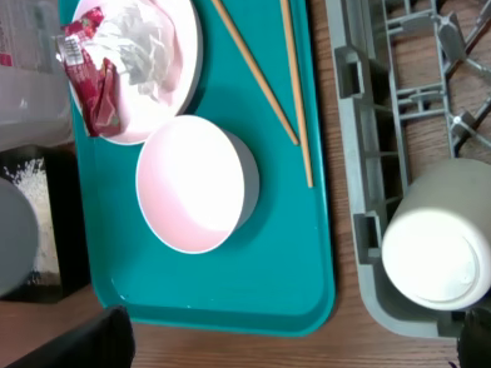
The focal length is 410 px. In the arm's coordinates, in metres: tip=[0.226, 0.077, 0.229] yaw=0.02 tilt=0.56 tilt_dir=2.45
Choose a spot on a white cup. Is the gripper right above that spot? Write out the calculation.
White cup: at (455, 227)
Spot straight below the gripper: (400, 232)
Offset right in the picture ≈ 0.026 m
Offset up in the picture ≈ 0.005 m
Picture right, in the arm's axes = (cos(yaw), sin(yaw)) = (cos(0.02), sin(0.02)) = (1.000, 0.020)
Picture up, in the arm's axes = (-sin(yaw), cos(yaw)) = (-0.020, 1.000)
Move = offset right × picture right + offset up × picture up = 0.026 × (1.000, 0.020) + 0.005 × (-0.020, 1.000) = (0.026, 0.006) m
Goal = tip + move = (0.226, 0.077) + (0.026, 0.006) = (0.252, 0.083) m
Length of the move = √(0.026² + 0.006²) = 0.027 m
Lined up (within 0.02 m)? 0.027 ≥ 0.02, so no
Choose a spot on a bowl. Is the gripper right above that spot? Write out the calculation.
Bowl: at (196, 164)
Spot straight below the gripper: (400, 232)
Offset right in the picture ≈ -0.214 m
Offset up in the picture ≈ 0.026 m
Picture right, in the arm's axes = (cos(yaw), sin(yaw)) = (cos(0.02), sin(0.02)) = (1.000, 0.020)
Picture up, in the arm's axes = (-sin(yaw), cos(yaw)) = (-0.020, 1.000)
Move = offset right × picture right + offset up × picture up = -0.214 × (1.000, 0.020) + 0.026 × (-0.020, 1.000) = (-0.215, 0.022) m
Goal = tip + move = (0.226, 0.077) + (-0.215, 0.022) = (0.011, 0.099) m
Length of the move = √((-0.215)² + 0.022²) = 0.216 m
Lined up (within 0.02 m)? 0.216 ≥ 0.02, so no
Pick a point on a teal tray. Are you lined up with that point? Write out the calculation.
Teal tray: at (254, 287)
Spot straight below the gripper: (400, 232)
Offset right in the picture ≈ -0.156 m
Offset up in the picture ≈ -0.089 m
Picture right, in the arm's axes = (cos(yaw), sin(yaw)) = (cos(0.02), sin(0.02)) = (1.000, 0.020)
Picture up, in the arm's axes = (-sin(yaw), cos(yaw)) = (-0.020, 1.000)
Move = offset right × picture right + offset up × picture up = -0.156 × (1.000, 0.020) + (-0.089) × (-0.020, 1.000) = (-0.154, -0.092) m
Goal = tip + move = (0.226, 0.077) + (-0.154, -0.092) = (0.072, -0.015) m
Length of the move = √((-0.154)² + (-0.092)²) = 0.179 m
Lined up (within 0.02 m)? 0.179 ≥ 0.02, so no
